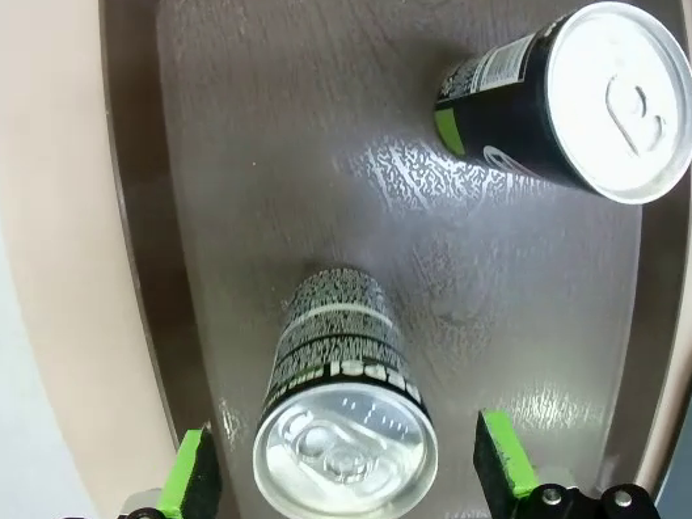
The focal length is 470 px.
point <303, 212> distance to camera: 22.0 centimeters
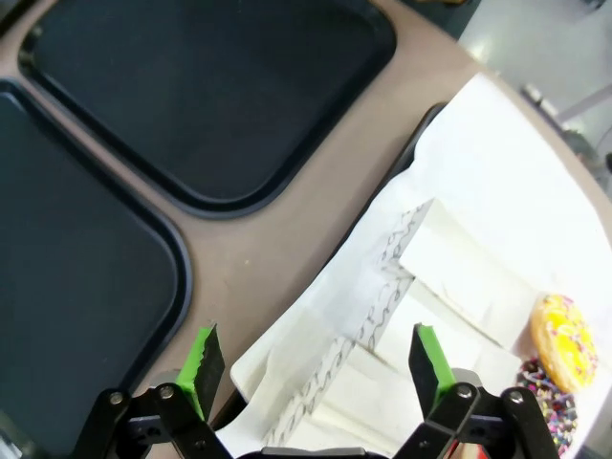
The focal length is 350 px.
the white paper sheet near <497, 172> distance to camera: 25.0 centimeters
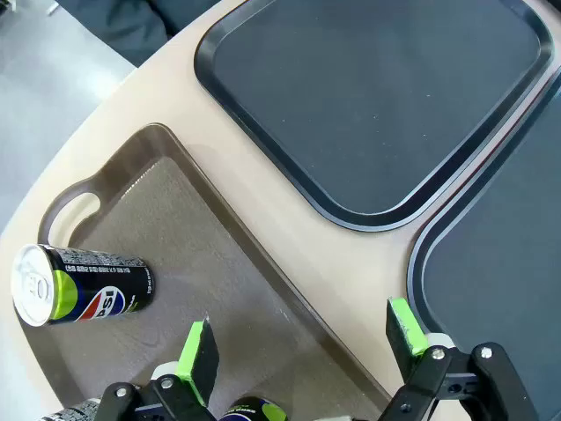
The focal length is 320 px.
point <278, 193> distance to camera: 25.4 centimeters
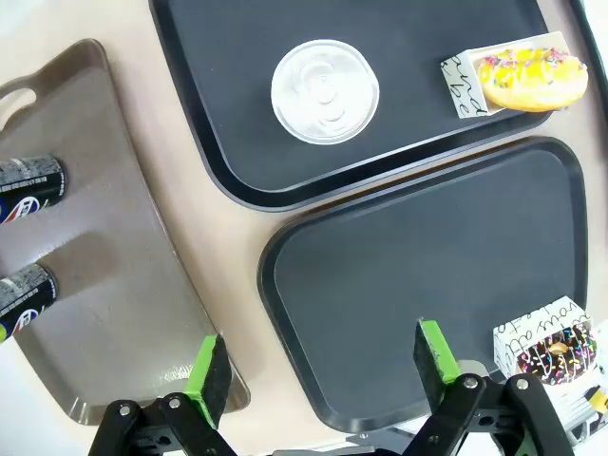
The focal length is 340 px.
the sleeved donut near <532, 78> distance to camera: 17.7 centimeters
